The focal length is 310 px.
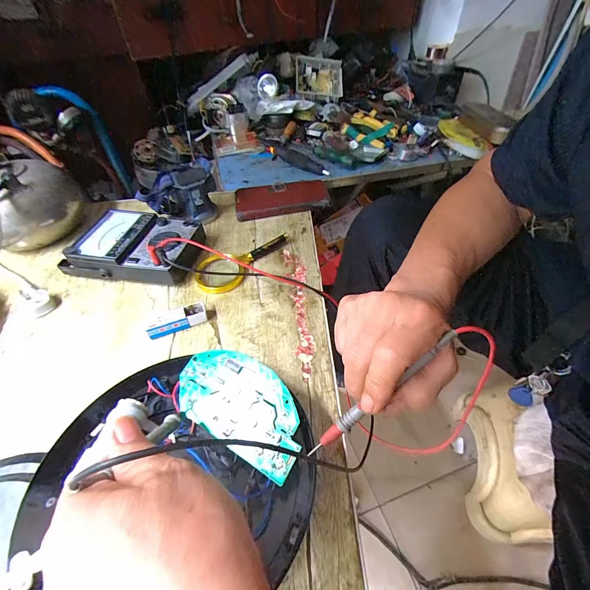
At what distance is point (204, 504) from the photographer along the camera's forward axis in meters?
0.135

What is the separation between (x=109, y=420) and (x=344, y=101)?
86.9 centimetres

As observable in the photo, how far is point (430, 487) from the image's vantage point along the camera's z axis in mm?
675

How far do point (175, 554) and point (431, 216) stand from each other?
0.383 m

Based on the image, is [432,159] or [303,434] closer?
[303,434]

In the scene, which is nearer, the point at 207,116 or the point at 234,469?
the point at 234,469

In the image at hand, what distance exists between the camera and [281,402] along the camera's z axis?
27.5 centimetres

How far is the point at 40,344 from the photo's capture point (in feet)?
1.329

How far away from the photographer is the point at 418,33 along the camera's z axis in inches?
36.82

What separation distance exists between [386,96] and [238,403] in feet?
2.924

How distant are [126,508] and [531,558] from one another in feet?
2.622

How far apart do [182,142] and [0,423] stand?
87.6 cm

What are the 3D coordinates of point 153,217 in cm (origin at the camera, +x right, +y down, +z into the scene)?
(-22.1, -12.1, 48.8)

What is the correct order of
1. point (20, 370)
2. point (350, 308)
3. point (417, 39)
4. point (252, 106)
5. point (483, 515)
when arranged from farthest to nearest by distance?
point (417, 39)
point (252, 106)
point (483, 515)
point (20, 370)
point (350, 308)

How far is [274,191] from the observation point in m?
0.572

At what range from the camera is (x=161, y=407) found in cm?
32.1

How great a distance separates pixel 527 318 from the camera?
1.352ft

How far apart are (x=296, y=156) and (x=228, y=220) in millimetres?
247

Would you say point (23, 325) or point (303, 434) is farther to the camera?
point (23, 325)

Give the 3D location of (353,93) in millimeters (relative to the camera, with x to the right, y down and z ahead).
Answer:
(159, -544, 840)

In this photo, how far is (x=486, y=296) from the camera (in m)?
0.427

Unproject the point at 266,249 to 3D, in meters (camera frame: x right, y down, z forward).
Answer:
(-0.043, -0.068, 0.470)

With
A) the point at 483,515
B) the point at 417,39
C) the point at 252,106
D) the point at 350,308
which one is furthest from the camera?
the point at 417,39
